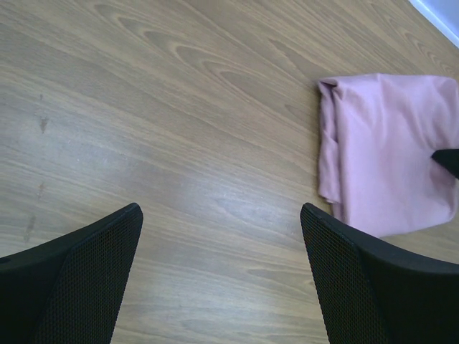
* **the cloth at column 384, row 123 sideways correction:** right by 23.0 centimeters
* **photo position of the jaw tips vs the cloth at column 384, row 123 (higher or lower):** lower
